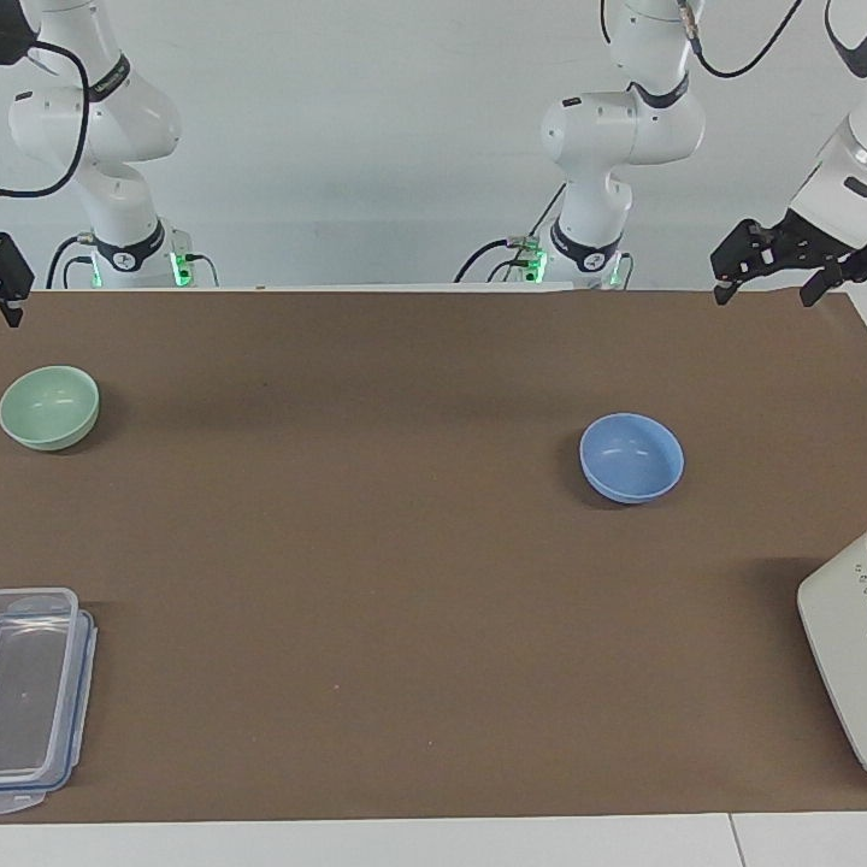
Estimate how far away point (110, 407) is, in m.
1.09
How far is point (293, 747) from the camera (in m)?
0.82
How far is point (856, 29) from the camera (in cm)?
55.2
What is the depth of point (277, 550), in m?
0.96
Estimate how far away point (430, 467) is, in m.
1.04
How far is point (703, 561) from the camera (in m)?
0.96
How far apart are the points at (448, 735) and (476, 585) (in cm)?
18.7
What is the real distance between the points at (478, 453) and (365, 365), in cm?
23.0
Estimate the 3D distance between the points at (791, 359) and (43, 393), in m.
1.16
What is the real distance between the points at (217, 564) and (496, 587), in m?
0.36
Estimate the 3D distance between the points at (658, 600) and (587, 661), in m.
0.13
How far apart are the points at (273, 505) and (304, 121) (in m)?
1.05
